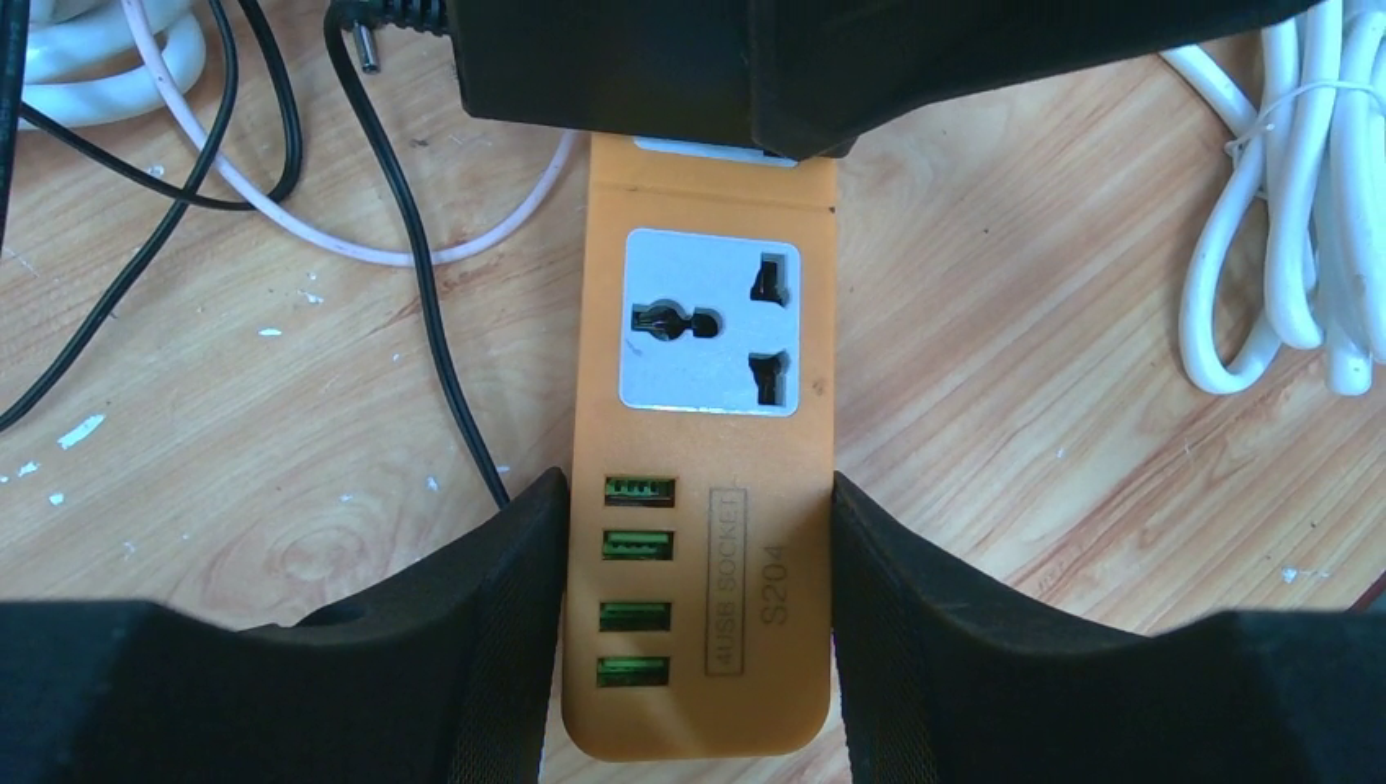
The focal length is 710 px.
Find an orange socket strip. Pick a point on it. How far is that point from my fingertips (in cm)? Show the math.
Where the fingertips would meet: at (702, 487), depth ≈ 14.9 cm
Orange socket strip: at (703, 456), depth ≈ 12.8 cm
Forward = object depth − fingertip depth = 12.8 − 14.9 = -2.1 cm
Right of the fingertips ≈ 0.0 cm
Down from the fingertips ≈ -0.8 cm
Distance = √(forward² + right² + down²) = √((-2.1)² + 0.0² + (-0.8)²) = 2.2 cm
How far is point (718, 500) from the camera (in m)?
0.13
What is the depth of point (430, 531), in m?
0.15
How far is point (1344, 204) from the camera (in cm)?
16.4
